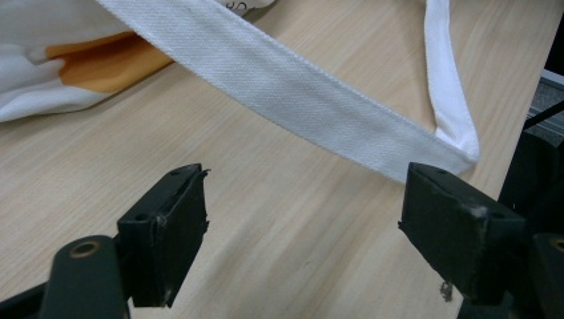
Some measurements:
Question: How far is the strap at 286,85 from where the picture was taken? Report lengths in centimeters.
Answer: 10.3 centimeters.

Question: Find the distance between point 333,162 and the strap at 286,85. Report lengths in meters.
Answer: 0.061 meters.

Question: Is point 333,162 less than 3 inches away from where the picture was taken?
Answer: No.

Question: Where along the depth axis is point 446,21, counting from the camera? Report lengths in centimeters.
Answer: 21.1 centimeters.

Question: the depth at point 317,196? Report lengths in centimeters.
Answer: 14.1 centimeters.

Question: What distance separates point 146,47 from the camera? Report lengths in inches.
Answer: 6.9 inches.

